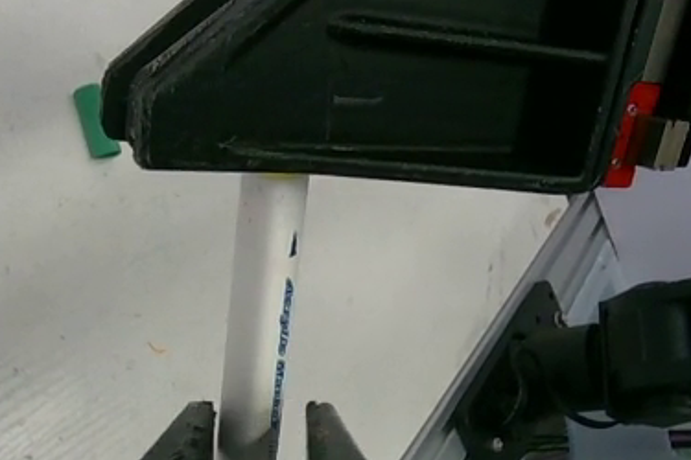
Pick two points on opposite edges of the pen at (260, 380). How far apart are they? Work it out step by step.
Physical span ≈ 1.1 cm
Endpoints: (224, 377), (282, 383)
Apparent span = √((282 − 224)² + (383 − 377)²) = 58 px
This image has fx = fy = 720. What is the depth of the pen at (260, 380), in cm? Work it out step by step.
Depth = focal length × physical span ÷ apparent span = 720 × 1.1 ÷ 58 = 13.7 cm
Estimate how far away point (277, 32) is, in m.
0.111
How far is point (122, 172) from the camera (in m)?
0.316
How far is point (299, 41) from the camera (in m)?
0.113
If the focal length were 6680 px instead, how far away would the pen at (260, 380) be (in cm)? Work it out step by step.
Depth = focal length × physical span ÷ apparent span = 6680 × 1.1 ÷ 58 = 126.7 cm
